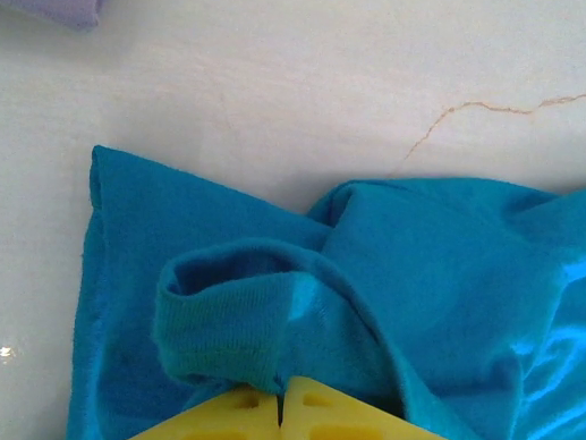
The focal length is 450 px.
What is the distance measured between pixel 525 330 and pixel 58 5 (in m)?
0.194

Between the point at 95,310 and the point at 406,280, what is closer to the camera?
the point at 95,310

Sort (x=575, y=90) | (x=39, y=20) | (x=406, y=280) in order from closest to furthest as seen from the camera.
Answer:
(x=39, y=20), (x=406, y=280), (x=575, y=90)

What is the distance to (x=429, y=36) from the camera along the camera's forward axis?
0.172m

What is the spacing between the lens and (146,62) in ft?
0.475

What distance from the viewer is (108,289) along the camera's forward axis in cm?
14.0

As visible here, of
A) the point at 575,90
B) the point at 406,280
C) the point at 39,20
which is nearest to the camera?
the point at 39,20

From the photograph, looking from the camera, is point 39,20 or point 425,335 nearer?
point 39,20

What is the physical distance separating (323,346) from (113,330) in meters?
0.075

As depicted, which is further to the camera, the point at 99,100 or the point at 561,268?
the point at 561,268

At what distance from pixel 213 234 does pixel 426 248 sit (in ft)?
0.267

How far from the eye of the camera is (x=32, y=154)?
0.140m

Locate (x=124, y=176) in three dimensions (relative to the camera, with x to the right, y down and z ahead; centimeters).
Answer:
(-5.4, -1.4, 14.1)

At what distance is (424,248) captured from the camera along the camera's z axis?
0.559 ft

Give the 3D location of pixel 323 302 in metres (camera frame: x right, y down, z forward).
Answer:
(0.007, 0.018, 0.100)

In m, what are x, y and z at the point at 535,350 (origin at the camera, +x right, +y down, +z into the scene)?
(0.102, 0.055, 0.189)

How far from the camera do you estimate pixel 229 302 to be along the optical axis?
89 millimetres

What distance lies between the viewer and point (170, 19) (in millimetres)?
144

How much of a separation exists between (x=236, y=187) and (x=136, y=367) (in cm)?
6.9

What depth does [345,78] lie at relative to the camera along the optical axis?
16.5 centimetres

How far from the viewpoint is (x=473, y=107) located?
0.599 feet
